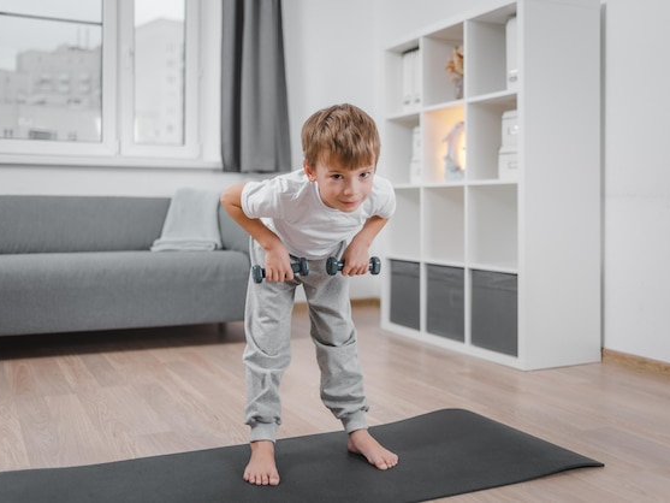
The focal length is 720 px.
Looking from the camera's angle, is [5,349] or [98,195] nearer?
[5,349]

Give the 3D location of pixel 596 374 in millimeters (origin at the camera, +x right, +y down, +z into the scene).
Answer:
(967, 457, 2702)

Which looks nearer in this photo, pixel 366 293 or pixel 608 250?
pixel 608 250

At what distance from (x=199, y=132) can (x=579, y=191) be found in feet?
7.21

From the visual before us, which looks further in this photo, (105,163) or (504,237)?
(105,163)

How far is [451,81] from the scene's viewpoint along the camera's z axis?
345 cm

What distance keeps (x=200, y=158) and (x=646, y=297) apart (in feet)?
8.14

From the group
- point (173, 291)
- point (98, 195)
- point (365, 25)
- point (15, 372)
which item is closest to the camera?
point (15, 372)

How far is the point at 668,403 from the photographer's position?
229 centimetres

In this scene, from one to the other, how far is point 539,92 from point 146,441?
1910 millimetres

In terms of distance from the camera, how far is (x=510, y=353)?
2.84 meters

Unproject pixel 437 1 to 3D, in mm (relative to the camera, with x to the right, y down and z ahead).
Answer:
(558, -1364, 3968)

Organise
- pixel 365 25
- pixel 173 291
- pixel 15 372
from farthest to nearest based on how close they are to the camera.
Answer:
pixel 365 25, pixel 173 291, pixel 15 372

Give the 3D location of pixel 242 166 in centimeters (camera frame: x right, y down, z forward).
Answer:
(-52, -47, 403)

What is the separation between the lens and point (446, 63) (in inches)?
134

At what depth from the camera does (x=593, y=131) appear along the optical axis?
289cm

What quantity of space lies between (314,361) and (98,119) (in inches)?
76.5

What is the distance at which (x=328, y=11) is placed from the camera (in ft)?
14.4

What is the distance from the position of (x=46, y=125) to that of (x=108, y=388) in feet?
6.30

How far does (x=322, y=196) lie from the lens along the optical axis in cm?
153

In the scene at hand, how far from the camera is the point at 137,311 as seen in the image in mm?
3118

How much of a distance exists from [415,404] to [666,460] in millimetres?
741

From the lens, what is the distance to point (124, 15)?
390cm
